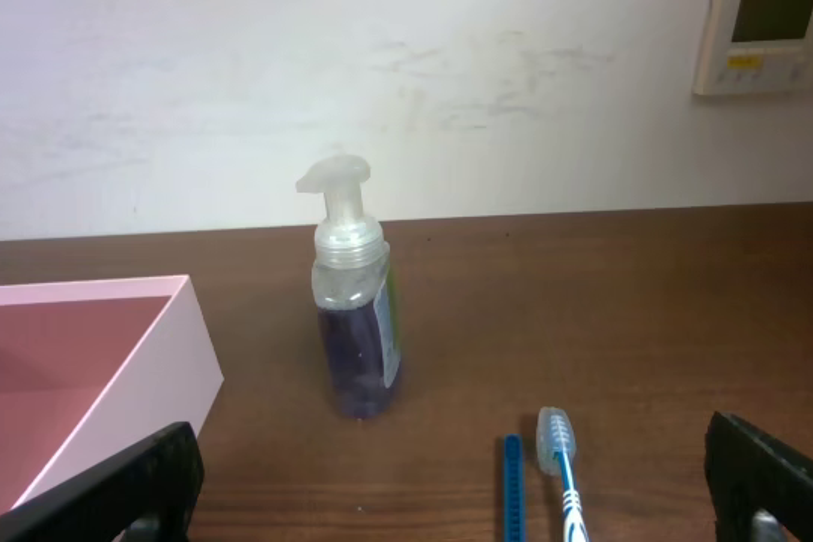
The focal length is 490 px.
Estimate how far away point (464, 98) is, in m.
0.558
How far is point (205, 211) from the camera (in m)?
0.615
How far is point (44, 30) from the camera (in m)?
0.509
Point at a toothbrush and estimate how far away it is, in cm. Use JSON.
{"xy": [553, 431], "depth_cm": 28.9}
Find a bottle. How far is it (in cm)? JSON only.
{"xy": [353, 283], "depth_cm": 28.6}
